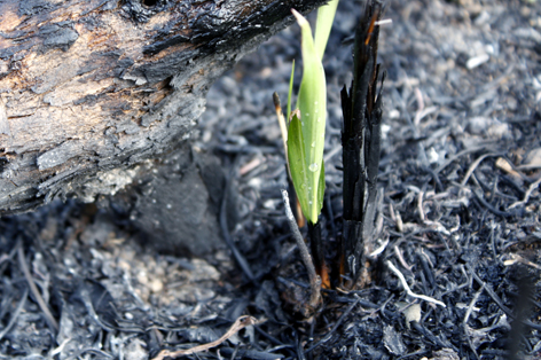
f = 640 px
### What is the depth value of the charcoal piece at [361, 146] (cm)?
24.5

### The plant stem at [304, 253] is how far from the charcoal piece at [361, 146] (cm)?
5.1

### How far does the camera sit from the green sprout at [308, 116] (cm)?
24.0

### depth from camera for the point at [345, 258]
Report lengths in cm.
27.3

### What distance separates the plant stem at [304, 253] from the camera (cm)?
26.3

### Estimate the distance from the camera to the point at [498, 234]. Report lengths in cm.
28.5

